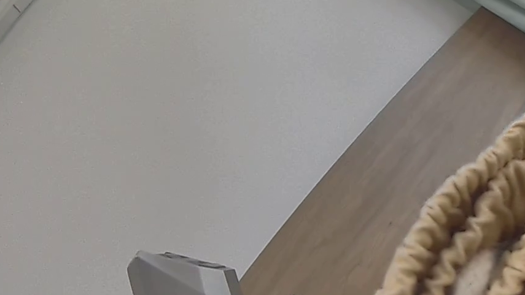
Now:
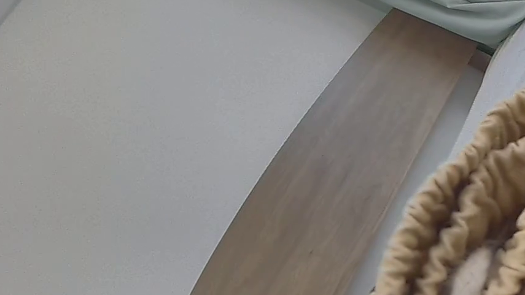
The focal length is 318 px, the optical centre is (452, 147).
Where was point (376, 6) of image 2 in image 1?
[464, 3]
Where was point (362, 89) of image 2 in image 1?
[449, 79]
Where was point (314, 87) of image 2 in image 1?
[403, 71]
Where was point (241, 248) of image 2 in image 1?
[323, 211]
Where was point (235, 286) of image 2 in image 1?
[312, 246]
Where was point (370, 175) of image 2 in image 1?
[451, 159]
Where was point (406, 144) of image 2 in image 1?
[485, 136]
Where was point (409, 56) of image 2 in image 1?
[493, 55]
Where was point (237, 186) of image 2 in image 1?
[324, 153]
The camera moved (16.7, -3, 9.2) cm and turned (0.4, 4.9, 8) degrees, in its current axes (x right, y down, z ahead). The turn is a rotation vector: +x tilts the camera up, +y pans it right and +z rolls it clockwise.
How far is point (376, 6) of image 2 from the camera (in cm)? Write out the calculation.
In image 1: (464, 3)
Lens distortion: too large to triangulate
Depth by eye ≈ 125.4 cm
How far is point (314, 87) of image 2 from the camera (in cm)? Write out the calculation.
In image 1: (403, 71)
Lens distortion: too large to triangulate
Depth by eye ≈ 105.9 cm
